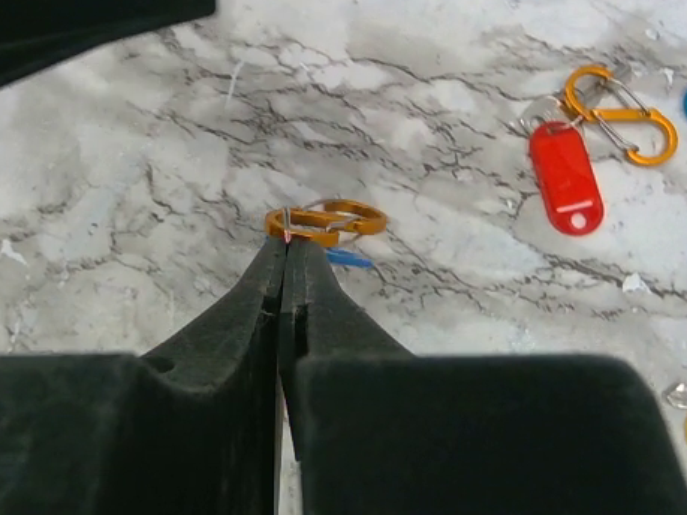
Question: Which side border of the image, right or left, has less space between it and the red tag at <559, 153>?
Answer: Right.

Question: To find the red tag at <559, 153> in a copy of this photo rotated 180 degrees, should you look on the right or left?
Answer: Left.

